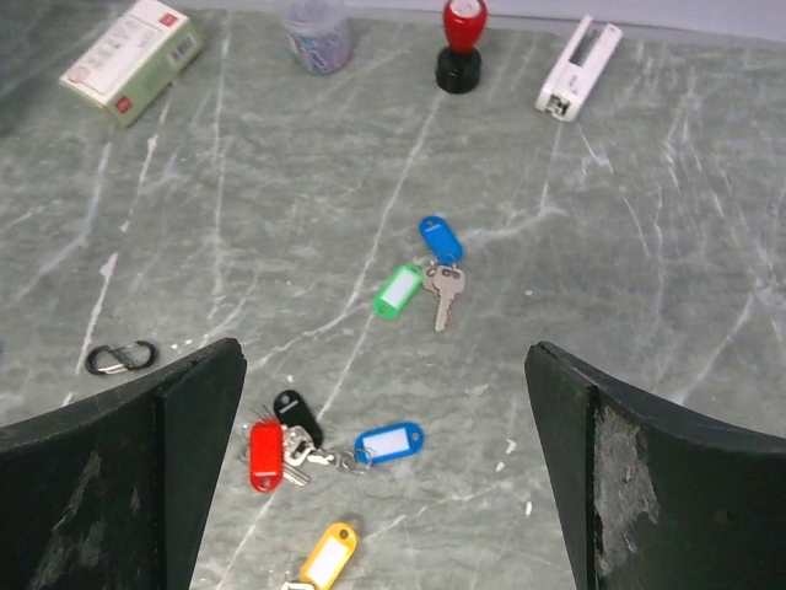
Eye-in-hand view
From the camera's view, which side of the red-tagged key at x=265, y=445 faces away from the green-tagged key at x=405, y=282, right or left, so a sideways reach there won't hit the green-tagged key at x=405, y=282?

left

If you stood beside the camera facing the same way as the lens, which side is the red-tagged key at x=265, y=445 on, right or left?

left

